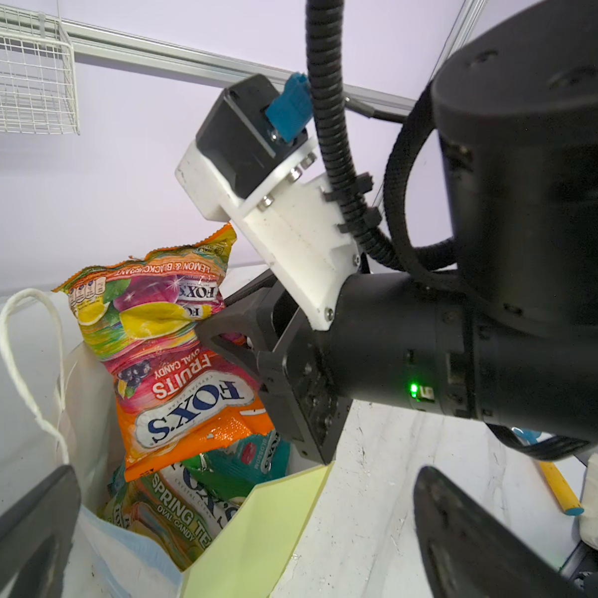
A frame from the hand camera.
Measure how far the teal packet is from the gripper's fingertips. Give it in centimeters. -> 22.8
